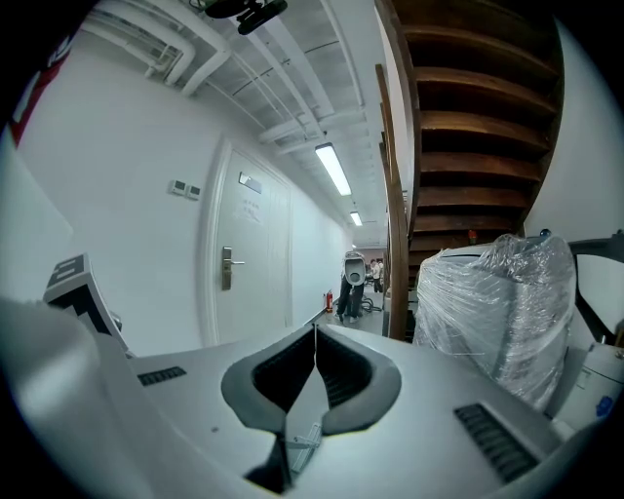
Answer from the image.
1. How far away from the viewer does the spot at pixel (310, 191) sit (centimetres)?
Around 257.2 cm.
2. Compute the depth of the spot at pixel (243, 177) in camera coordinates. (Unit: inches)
That's 48.3 in.
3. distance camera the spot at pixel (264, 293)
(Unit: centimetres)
Roughly 146.7 cm from the viewpoint.
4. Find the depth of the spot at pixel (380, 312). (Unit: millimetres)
Estimated at 2872 mm.
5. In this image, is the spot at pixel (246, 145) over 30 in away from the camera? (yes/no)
yes
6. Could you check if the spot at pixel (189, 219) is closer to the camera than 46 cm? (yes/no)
no
